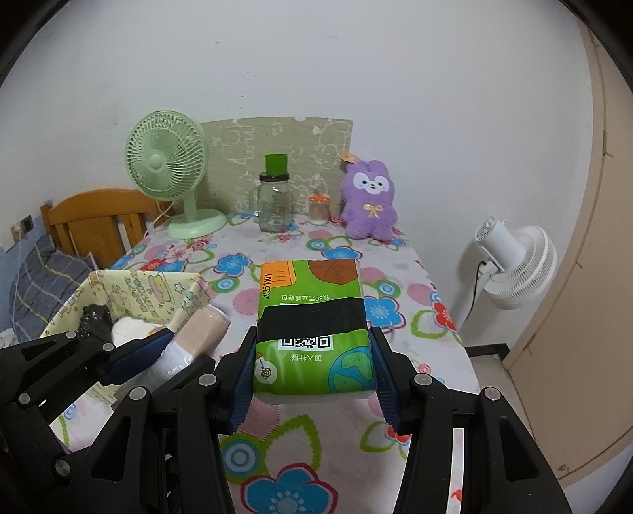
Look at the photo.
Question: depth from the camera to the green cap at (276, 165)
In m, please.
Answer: Approximately 0.503 metres.

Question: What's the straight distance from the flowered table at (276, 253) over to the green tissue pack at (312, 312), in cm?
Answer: Approximately 40.0 centimetres.

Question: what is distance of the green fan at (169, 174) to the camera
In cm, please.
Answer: Approximately 42.4 centimetres.

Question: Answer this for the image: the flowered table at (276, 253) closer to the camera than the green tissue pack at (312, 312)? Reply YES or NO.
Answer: NO.

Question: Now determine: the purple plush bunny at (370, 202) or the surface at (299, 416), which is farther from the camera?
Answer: The purple plush bunny at (370, 202).

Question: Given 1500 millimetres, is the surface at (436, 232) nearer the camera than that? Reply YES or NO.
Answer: YES.

